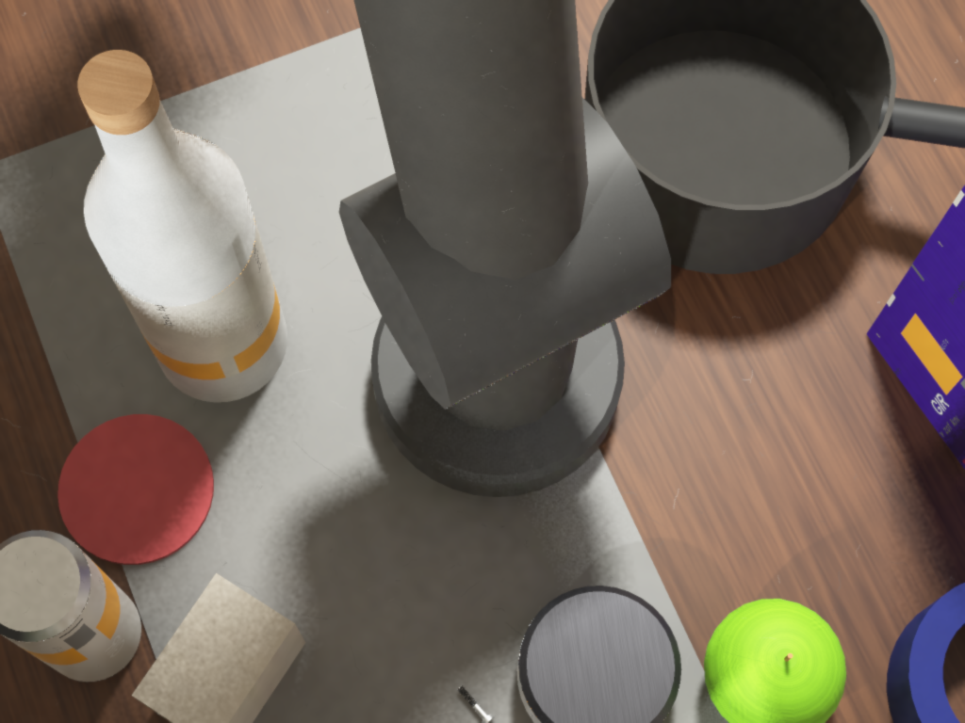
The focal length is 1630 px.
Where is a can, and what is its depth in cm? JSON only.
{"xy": [598, 660], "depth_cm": 84.6}
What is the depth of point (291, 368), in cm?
93.5
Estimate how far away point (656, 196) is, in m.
0.89
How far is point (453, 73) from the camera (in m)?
0.59
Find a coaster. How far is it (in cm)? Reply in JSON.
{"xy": [136, 490], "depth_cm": 90.6}
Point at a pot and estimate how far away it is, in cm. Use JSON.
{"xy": [751, 117], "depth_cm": 98.9}
